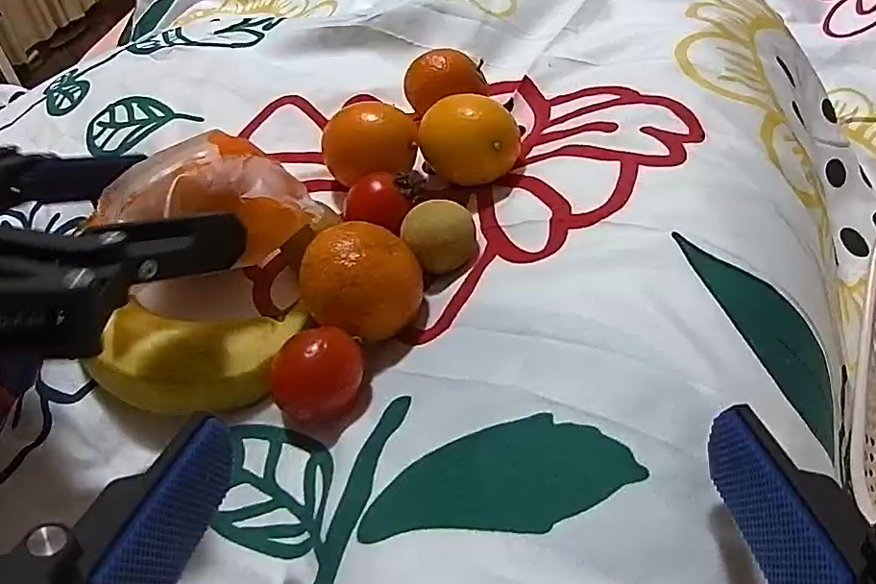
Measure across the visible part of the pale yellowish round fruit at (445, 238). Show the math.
True size: about 2.7 cm
Edges: (420, 203), (465, 266)
Size in the image = sqrt((465 - 420)^2 + (266 - 203)^2) = 77 px
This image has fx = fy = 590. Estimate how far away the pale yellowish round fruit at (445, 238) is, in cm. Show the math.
Distance from the camera = focal length * true size / size in the image = 590 * 2.7 / 77 = 20.7 cm
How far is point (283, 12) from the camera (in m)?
0.576
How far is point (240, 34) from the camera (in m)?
0.339
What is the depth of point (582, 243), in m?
0.187
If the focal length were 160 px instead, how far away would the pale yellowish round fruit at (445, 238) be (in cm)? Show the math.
Distance from the camera = focal length * true size / size in the image = 160 * 2.7 / 77 = 5.6 cm
